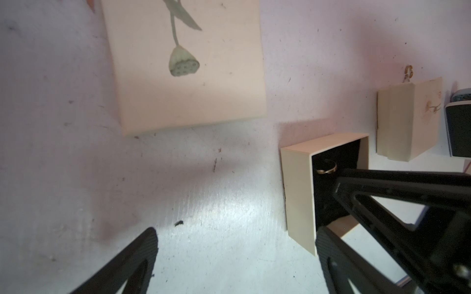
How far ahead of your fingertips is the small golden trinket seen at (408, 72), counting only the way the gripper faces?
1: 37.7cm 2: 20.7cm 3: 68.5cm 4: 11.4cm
2: 20.7cm
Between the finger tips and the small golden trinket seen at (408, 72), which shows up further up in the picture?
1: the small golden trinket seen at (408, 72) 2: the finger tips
1: the small golden trinket seen at (408, 72)
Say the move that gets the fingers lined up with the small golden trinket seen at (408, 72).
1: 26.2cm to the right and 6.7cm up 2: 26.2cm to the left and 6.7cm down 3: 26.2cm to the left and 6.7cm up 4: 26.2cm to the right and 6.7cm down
1: 26.2cm to the right and 6.7cm up
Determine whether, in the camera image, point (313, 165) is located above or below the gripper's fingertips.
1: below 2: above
2: above
